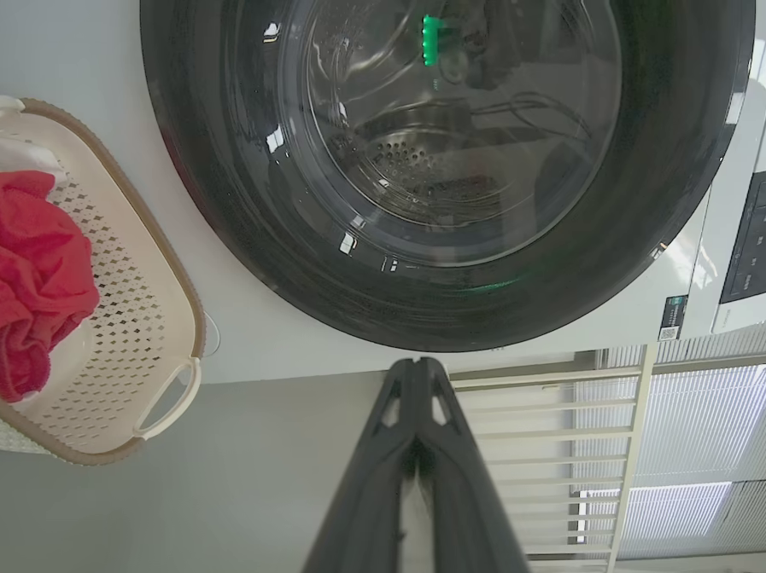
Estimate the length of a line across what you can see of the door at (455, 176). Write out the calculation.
True size: about 45.6 cm
Edge pixels: (181, 176), (714, 176)
Size in pixels = 714 - 181 = 533 px
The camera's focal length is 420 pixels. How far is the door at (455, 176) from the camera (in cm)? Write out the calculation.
Distance from the camera = focal length * true size / size in pixels = 420 * 45.6 / 533 = 35.9 cm
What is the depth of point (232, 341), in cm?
52.3
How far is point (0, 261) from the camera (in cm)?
28.9
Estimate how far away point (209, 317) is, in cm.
50.4
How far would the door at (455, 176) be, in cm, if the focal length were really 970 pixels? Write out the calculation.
Distance from the camera = focal length * true size / size in pixels = 970 * 45.6 / 533 = 83.0 cm
